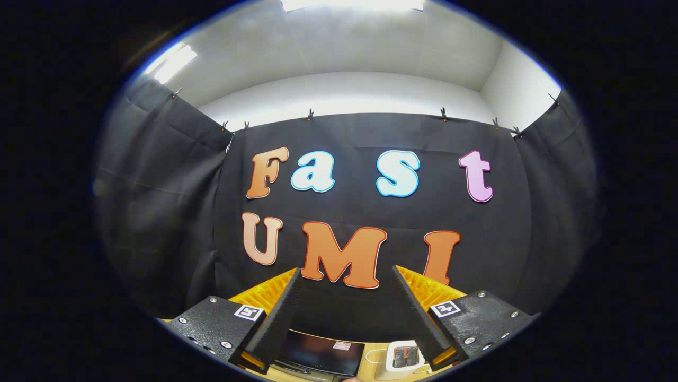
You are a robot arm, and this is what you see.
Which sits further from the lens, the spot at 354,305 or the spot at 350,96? The spot at 350,96.
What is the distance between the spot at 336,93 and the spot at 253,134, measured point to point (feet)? 4.0ft.
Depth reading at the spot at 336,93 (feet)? 5.4ft.
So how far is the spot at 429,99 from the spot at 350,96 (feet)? 2.9ft.
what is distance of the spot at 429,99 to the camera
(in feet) 4.8ft.
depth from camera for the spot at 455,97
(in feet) 4.7ft.
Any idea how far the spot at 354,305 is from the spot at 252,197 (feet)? 2.6ft.
